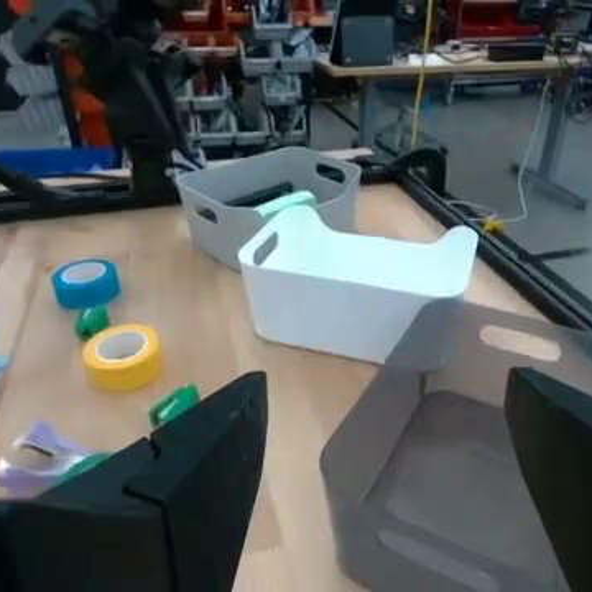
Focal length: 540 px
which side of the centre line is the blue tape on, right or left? left
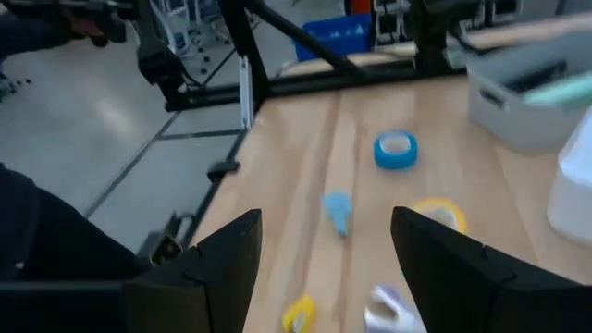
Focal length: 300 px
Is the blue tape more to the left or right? right
